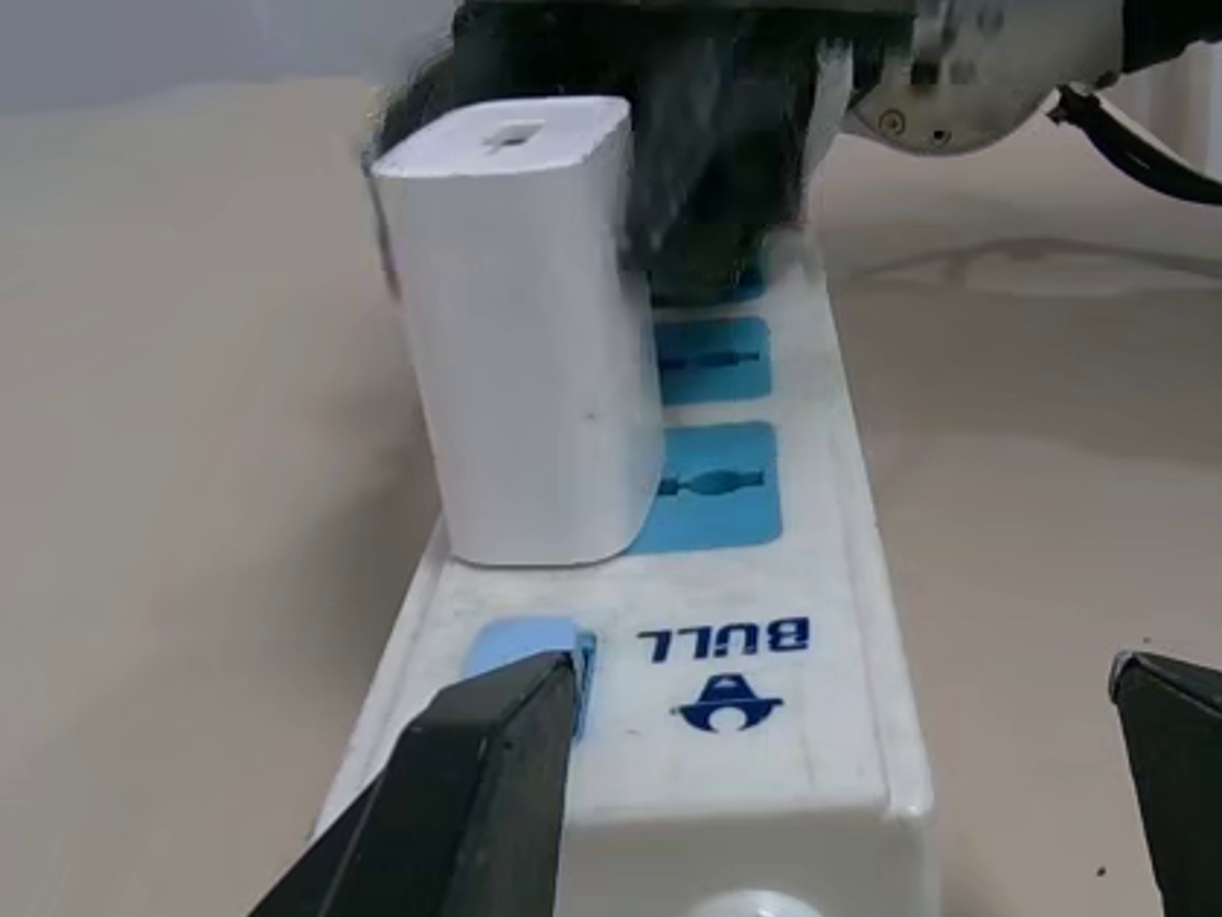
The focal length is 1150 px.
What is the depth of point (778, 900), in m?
0.108
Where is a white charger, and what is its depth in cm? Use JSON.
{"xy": [522, 336], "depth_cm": 12.2}
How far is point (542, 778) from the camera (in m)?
0.096
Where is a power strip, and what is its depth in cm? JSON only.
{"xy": [737, 740], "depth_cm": 11.0}
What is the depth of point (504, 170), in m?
0.113
